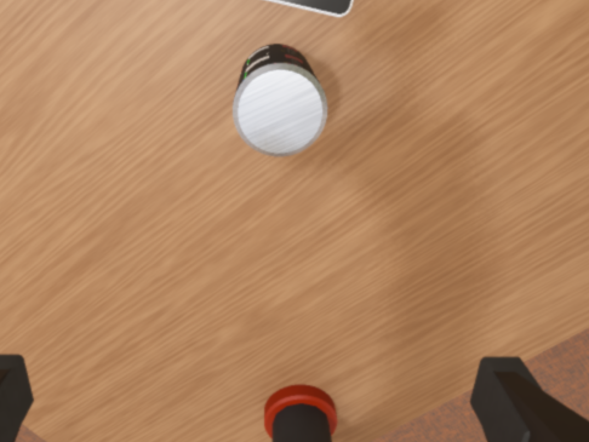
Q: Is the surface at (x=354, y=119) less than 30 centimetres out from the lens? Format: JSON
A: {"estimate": false}
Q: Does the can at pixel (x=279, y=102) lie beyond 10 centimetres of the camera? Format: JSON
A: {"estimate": true}
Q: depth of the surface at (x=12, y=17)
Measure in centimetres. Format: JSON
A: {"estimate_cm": 40.1}
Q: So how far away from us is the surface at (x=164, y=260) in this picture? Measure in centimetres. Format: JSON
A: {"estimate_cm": 51.9}
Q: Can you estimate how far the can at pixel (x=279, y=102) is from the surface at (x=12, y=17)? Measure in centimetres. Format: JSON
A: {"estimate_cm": 26.5}
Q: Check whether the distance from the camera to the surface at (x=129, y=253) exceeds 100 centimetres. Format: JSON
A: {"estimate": false}
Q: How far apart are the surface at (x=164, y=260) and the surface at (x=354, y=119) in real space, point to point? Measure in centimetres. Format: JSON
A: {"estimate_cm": 24.8}
